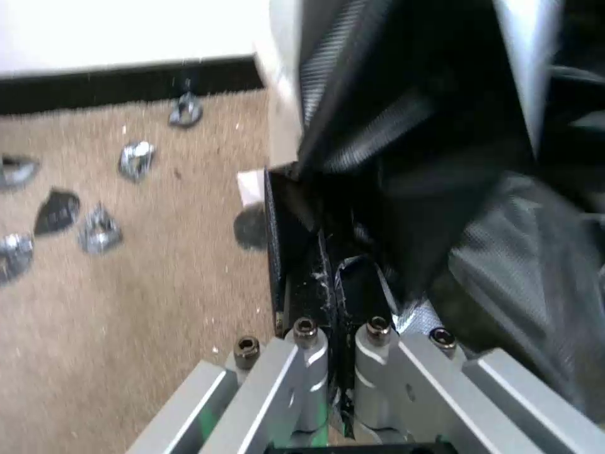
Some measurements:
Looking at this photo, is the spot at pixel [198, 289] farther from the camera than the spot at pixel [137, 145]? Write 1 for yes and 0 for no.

0

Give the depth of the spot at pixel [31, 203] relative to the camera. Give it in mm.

418 millimetres

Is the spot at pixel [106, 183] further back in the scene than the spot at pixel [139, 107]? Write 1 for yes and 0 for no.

0

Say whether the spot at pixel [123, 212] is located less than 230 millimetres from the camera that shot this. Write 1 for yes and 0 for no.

0

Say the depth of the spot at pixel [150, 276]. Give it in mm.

392 millimetres

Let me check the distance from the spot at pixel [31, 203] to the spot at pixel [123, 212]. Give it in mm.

122 millimetres

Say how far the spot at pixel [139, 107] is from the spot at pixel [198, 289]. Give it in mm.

298 millimetres

